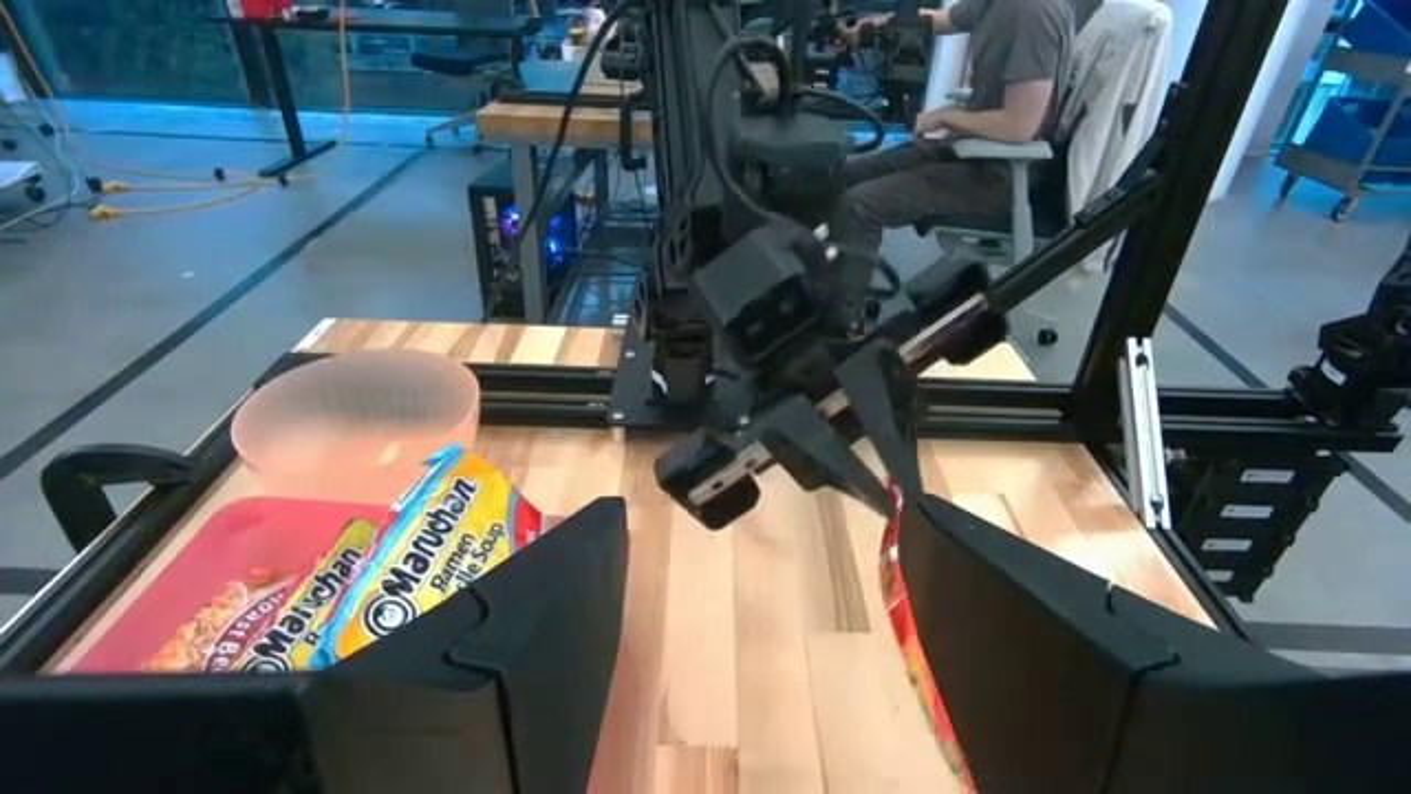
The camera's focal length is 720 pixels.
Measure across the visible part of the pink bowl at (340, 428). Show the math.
Real span: about 16.9 cm
Edge pixels: (232, 426), (477, 426)
Span in pixels = 477 - 232 = 245 px
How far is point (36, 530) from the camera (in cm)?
166.4
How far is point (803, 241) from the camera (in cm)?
32.5
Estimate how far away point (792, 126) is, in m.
0.374
